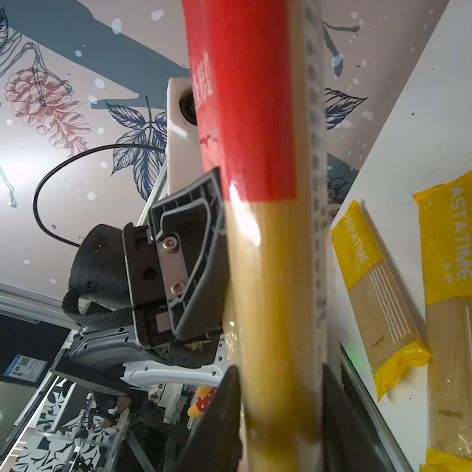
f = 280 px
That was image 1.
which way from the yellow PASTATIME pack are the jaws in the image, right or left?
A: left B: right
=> A
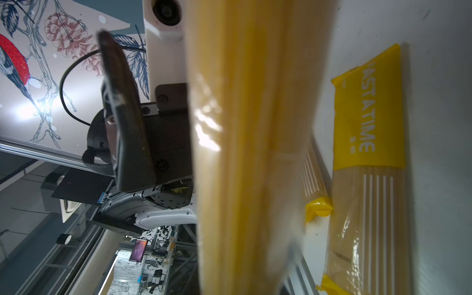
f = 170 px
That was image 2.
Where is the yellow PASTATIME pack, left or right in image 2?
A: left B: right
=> B
